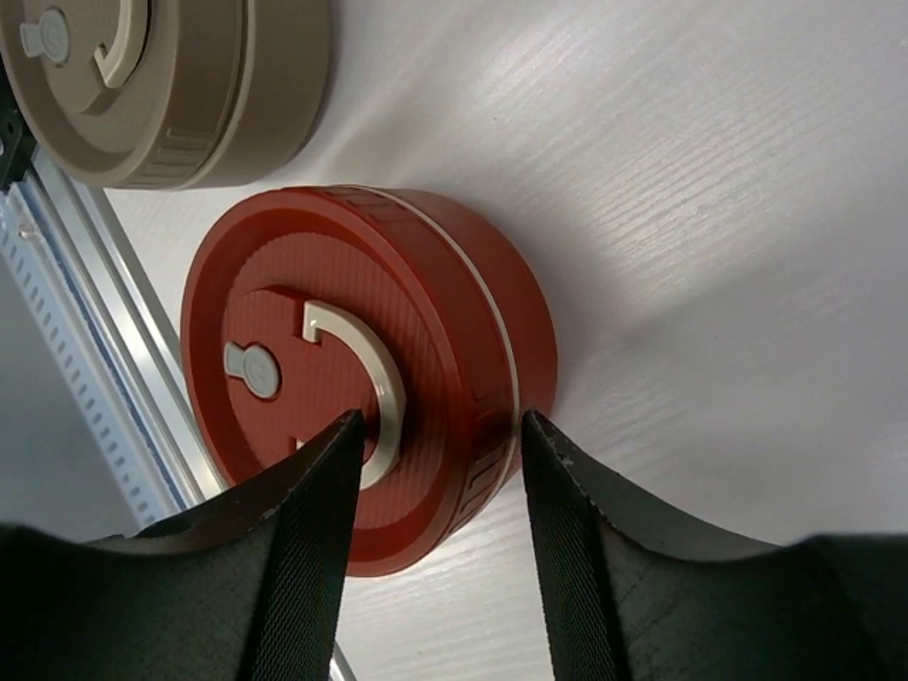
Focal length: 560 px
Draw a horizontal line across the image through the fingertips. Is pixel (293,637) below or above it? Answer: below
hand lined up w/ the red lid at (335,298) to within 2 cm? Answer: nope
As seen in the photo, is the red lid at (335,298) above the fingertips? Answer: yep
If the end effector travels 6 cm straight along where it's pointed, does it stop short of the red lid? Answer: nope
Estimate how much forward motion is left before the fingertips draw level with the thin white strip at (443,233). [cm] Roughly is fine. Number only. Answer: 4
